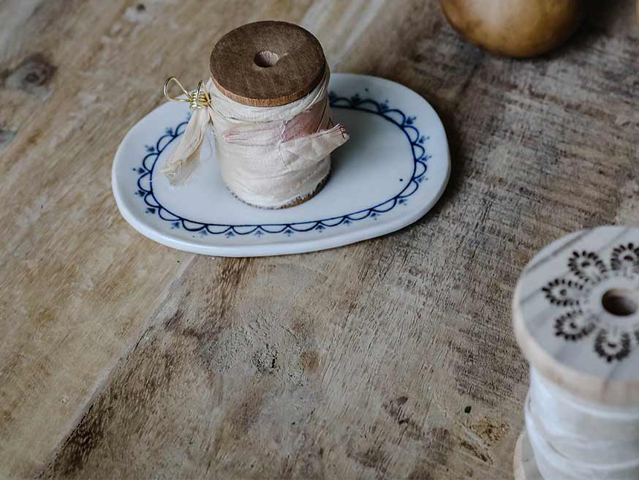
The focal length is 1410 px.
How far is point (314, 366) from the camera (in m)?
0.44
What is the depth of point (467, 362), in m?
0.44
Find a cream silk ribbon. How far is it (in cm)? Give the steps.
Pixel: (262, 146)
Opposite edges: (173, 151), (346, 140)
Apparent span = sqrt((346 - 173)**2 + (151 - 140)**2) = 173 px
Physical span ~ 5.7 cm
Distance from the camera = focal length * physical span / apparent span = 1410 * 5.7 / 173 = 46.5 cm
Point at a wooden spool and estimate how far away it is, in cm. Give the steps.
Pixel: (269, 67)
Opposite edges: (240, 28), (326, 181)
Apparent span = sqrt((326 - 240)**2 + (181 - 28)**2) = 176 px
Physical span ~ 5.6 cm
Distance from the camera = focal length * physical span / apparent span = 1410 * 5.6 / 176 = 44.9 cm
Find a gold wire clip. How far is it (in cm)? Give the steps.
Pixel: (188, 97)
Opposite edges: (163, 87), (210, 101)
Apparent span = sqrt((210 - 163)**2 + (101 - 87)**2) = 49 px
Physical span ~ 1.6 cm
Distance from the camera = focal length * physical span / apparent span = 1410 * 1.6 / 49 = 46.0 cm
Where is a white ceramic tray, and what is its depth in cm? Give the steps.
Pixel: (328, 219)
Opposite edges: (118, 205), (448, 155)
Apparent span = sqrt((448 - 118)**2 + (205 - 155)**2) = 334 px
Physical span ~ 11.5 cm
Distance from the camera = focal length * physical span / apparent span = 1410 * 11.5 / 334 = 48.5 cm
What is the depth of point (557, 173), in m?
0.49
